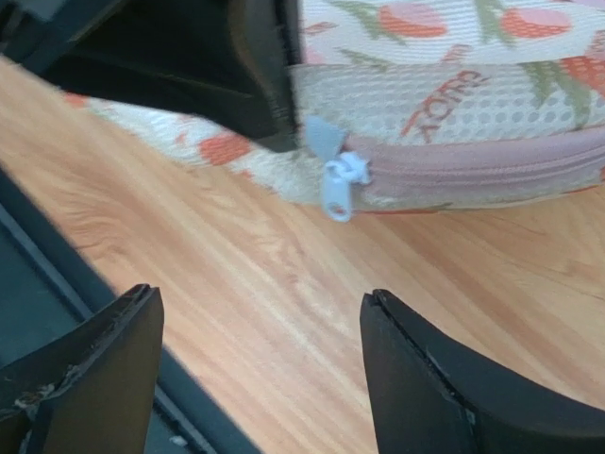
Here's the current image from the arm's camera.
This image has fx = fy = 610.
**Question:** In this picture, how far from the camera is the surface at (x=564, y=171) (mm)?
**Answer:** 139 mm.

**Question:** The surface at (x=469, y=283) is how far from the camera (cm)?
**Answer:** 28.4 cm.

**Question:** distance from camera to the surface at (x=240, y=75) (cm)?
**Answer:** 14.8 cm.

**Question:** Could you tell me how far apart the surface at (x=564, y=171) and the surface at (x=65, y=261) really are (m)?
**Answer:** 0.300 m.

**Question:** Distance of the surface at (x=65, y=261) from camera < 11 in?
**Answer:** No.

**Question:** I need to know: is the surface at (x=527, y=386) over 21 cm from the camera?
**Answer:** No.

